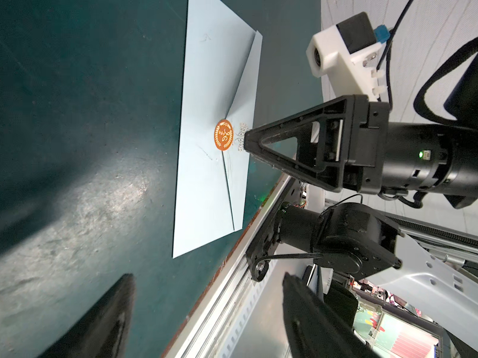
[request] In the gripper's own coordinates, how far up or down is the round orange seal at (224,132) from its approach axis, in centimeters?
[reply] 2.7 cm up
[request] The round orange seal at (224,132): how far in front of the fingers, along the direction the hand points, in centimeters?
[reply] 14.7 cm
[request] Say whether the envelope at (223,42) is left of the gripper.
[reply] no
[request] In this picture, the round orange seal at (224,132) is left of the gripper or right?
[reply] right
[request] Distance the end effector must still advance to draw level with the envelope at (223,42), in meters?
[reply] 0.161 m
